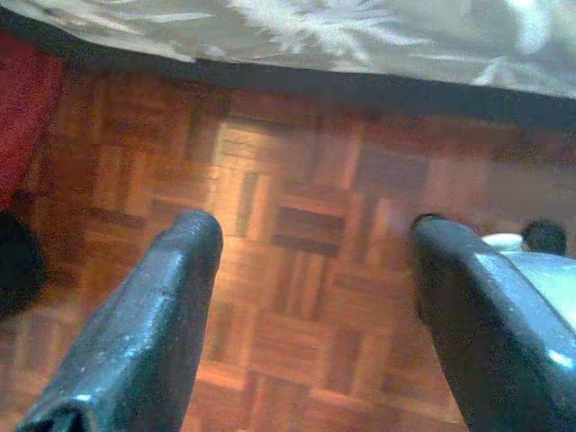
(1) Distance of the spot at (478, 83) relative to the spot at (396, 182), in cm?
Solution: about 27.2 centimetres
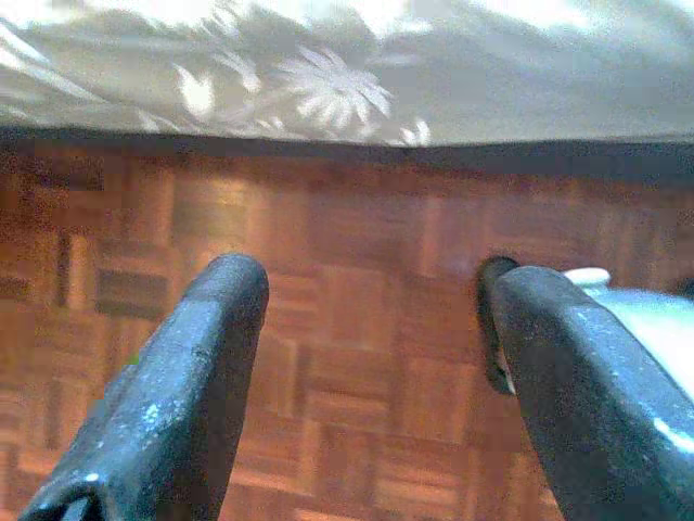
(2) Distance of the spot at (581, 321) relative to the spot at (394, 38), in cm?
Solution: about 25.1 centimetres
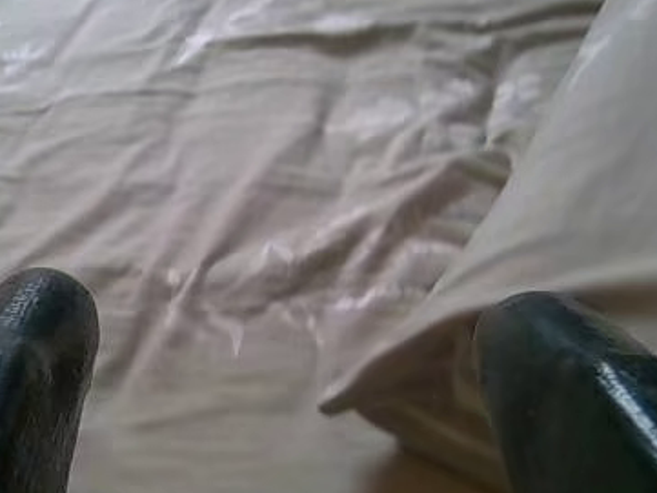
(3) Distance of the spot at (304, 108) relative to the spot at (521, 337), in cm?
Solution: about 59.6 centimetres
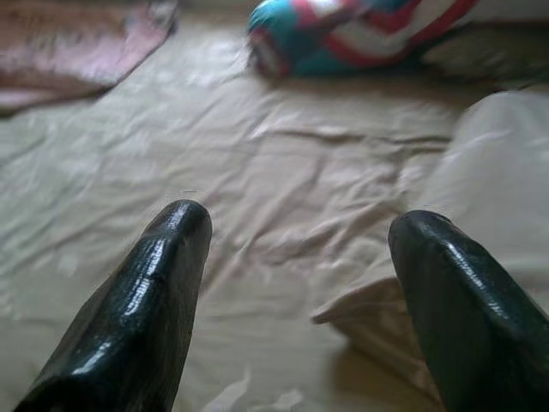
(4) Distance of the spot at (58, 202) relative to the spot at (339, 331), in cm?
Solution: about 49.2 centimetres
